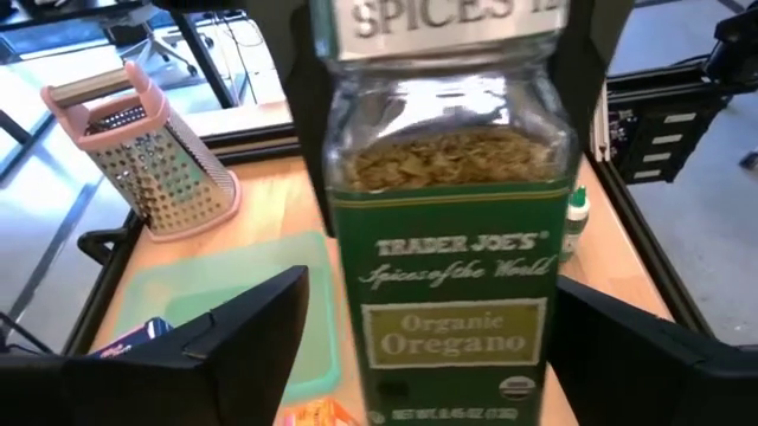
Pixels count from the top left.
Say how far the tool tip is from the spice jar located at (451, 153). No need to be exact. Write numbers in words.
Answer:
Six centimetres.
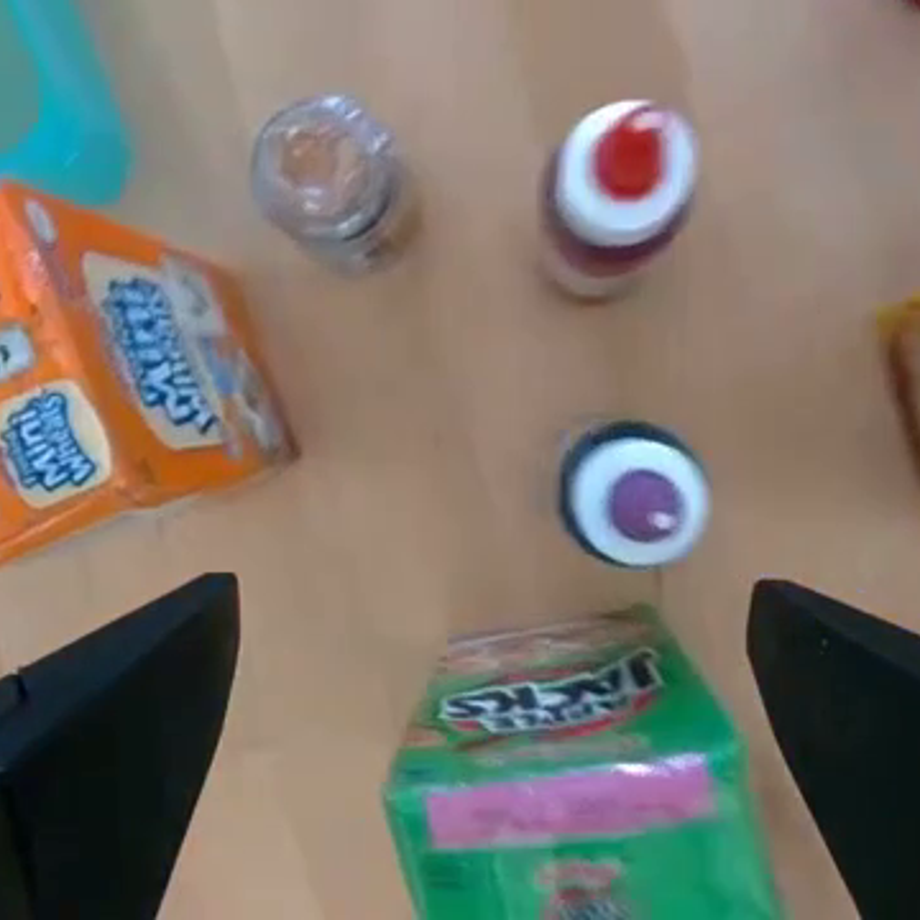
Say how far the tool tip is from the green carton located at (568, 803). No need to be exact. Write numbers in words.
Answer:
Seven centimetres.
